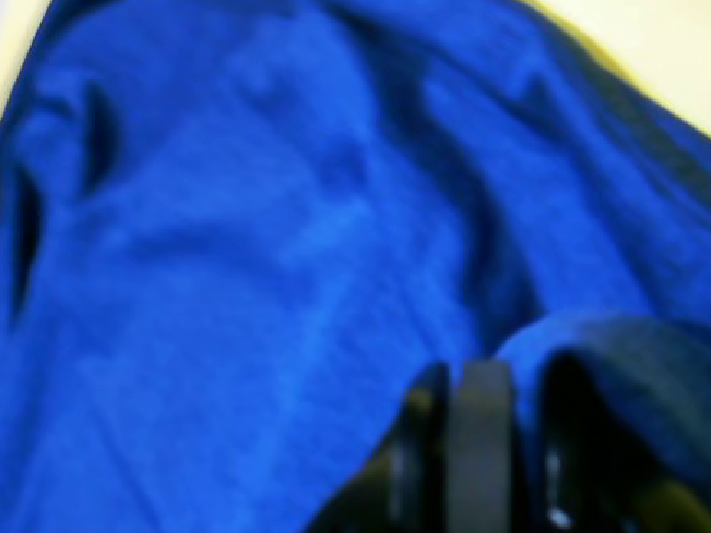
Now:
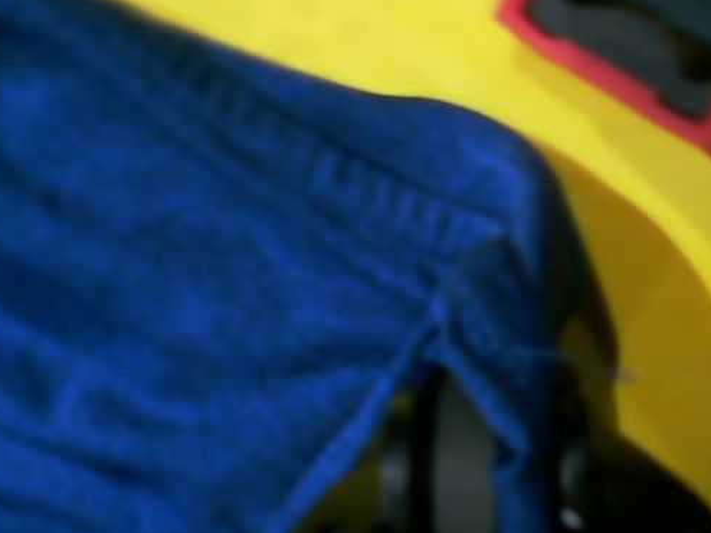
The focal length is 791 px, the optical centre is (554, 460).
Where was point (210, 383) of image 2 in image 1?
out of view
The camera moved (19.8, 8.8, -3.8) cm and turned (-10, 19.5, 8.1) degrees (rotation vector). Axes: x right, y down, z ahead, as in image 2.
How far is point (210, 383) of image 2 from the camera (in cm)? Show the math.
In image 1: out of view, so can't triangulate
Estimated depth ≈ 13.6 cm
